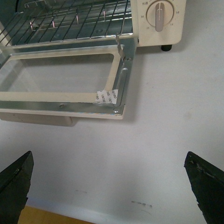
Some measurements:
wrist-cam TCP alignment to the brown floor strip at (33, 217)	3 inches left, 5 inches down
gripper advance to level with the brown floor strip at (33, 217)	2 inches
